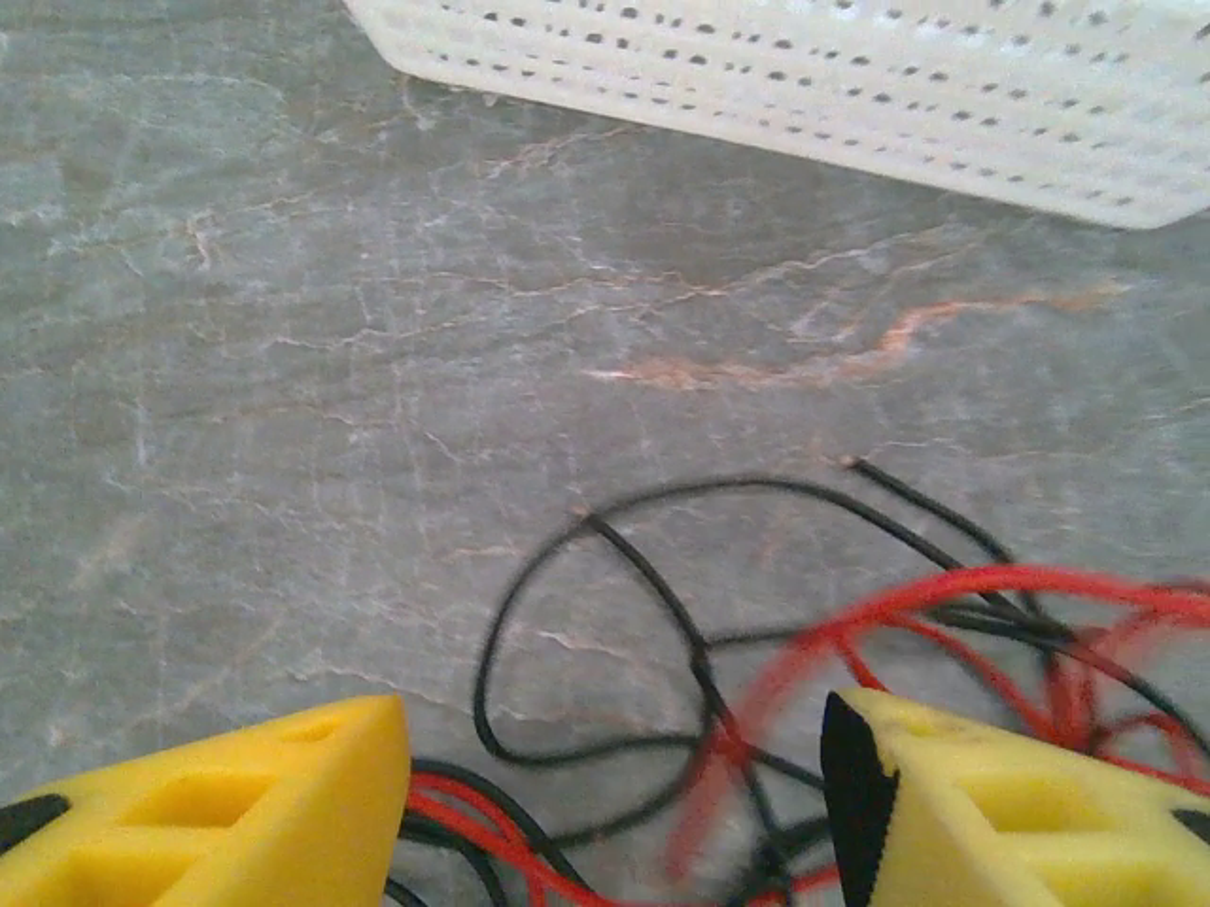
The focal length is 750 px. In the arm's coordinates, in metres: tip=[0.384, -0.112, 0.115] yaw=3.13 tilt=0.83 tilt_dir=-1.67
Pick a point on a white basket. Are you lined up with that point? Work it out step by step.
White basket: at (1052, 104)
Going straight down, the gripper lands at: (573, 740)
Offset right in the image ~ 0.120 m
Offset up in the image ~ 0.150 m
Image right, in the arm's axes = (cos(yaw), sin(yaw)) = (cos(3.13), sin(3.13)) = (-1.000, 0.012)
Image up, in the arm's axes = (-sin(yaw), cos(yaw)) = (-0.012, -1.000)
Move = offset right * image right + offset up * image up = 0.120 * (-1.000, 0.012) + 0.150 * (-0.012, -1.000) = (-0.122, -0.149) m
New position = tip + move = (0.384, -0.112) + (-0.122, -0.149) = (0.262, -0.261) m
Distance to move = sqrt((-0.122)**2 + (-0.149)**2) = 0.193 m
Lined up (within 0.02 m)? 0.193 >= 0.02, so no
